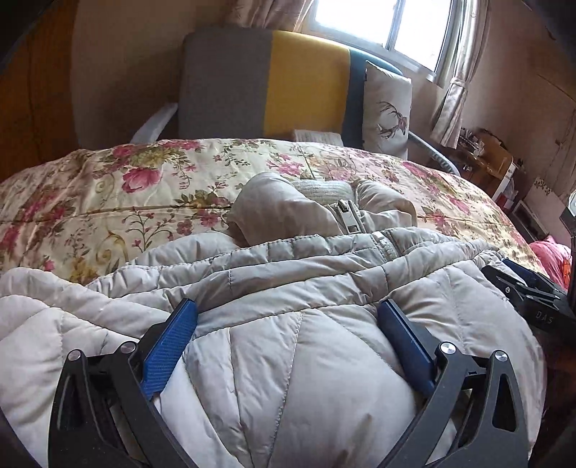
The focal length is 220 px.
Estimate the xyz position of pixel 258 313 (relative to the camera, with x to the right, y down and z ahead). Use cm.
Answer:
(-1.3, 3.3, 9.7)

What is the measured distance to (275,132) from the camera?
0.861m

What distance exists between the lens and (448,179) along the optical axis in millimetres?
466

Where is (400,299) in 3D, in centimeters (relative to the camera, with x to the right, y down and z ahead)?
(6.0, 3.1, 10.4)

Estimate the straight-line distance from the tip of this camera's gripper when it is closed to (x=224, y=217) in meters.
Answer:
0.120

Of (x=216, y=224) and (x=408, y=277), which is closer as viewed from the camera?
(x=408, y=277)

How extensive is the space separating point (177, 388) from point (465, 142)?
6.771 ft

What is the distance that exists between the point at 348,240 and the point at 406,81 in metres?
1.148

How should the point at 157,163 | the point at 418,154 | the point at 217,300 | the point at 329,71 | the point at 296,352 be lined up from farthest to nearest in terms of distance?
the point at 418,154 → the point at 329,71 → the point at 157,163 → the point at 217,300 → the point at 296,352

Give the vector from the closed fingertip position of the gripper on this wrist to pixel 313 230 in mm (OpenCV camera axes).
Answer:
(17, -42, 10)

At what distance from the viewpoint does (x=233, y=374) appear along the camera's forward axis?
75 mm

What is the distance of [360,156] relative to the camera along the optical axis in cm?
39.9

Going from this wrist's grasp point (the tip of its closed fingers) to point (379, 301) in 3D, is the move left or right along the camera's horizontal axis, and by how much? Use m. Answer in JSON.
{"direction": "right", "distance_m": 0.049}

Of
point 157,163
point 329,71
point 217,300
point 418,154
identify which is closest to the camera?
point 217,300

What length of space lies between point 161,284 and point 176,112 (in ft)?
2.904

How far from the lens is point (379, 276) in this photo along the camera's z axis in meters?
0.112

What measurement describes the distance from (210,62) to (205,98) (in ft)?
0.538

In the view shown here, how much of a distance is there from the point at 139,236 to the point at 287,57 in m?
0.920

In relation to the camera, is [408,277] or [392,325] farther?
[408,277]

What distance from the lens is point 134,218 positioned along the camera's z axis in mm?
189

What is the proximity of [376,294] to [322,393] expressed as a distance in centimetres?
6.2

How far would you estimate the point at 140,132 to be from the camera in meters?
0.448

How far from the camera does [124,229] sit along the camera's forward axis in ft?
0.581

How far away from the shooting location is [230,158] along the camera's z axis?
0.993ft

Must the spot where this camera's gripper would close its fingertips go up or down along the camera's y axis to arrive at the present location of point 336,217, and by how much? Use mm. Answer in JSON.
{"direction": "up", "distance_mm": 52}

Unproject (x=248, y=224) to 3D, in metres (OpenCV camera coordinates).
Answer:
(-0.028, -0.012, 0.156)
